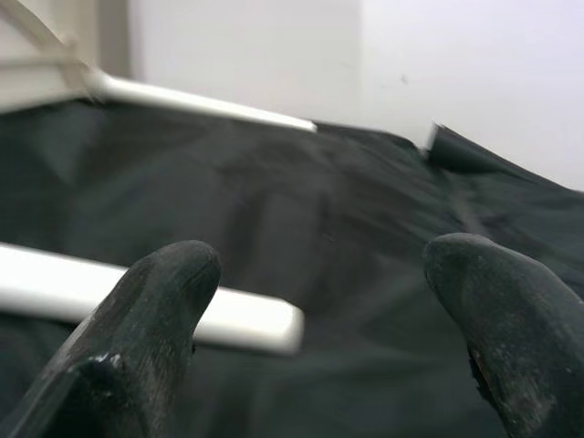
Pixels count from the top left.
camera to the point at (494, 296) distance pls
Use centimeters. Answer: Around 7.2cm
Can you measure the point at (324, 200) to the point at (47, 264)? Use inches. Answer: Around 9.2in
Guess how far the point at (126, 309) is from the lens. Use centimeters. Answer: Around 6.3cm
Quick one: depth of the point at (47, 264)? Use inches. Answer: Around 6.9in
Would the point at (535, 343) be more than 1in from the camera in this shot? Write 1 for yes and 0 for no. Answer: 1
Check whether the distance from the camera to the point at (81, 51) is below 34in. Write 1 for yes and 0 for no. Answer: 1
